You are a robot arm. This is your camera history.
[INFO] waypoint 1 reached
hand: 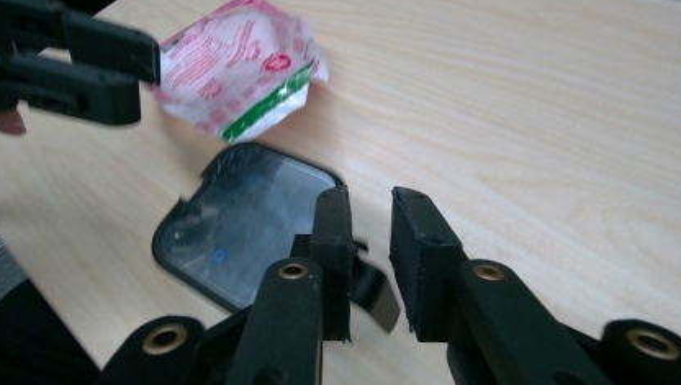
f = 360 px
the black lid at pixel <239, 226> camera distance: 5.9in
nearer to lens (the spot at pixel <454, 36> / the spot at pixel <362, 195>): the spot at pixel <362, 195>
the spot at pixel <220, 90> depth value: 10.5in
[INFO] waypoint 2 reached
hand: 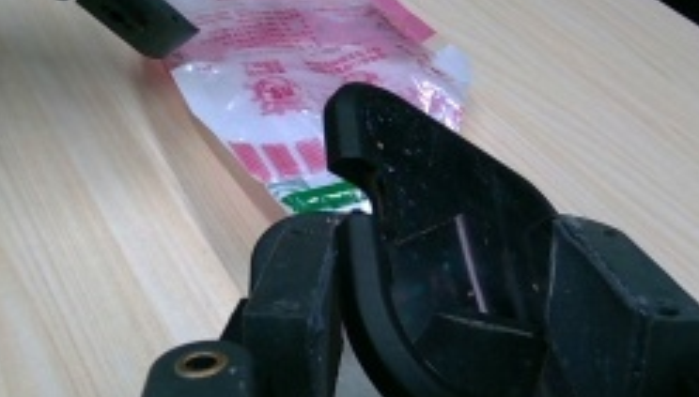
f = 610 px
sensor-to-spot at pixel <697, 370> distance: 2.7in
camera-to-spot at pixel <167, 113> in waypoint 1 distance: 12.9in
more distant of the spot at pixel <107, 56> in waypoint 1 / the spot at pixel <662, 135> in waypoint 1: the spot at pixel <662, 135> in waypoint 1
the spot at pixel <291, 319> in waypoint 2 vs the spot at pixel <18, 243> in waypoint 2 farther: the spot at pixel <18, 243> in waypoint 2
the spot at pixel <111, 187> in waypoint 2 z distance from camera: 10.1in
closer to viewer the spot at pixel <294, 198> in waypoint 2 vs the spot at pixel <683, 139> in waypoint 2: the spot at pixel <294, 198> in waypoint 2
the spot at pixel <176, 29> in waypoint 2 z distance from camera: 9.7in
